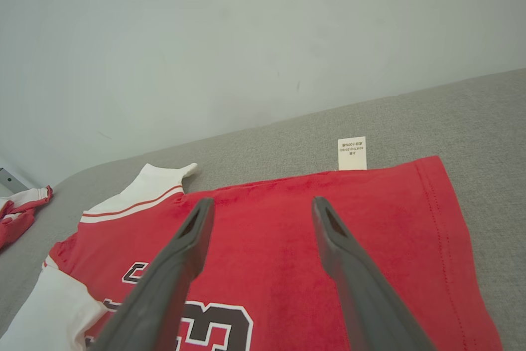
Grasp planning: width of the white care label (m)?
Just about 0.024 m.
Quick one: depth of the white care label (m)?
Around 0.227 m.
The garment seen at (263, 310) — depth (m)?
About 0.168 m.
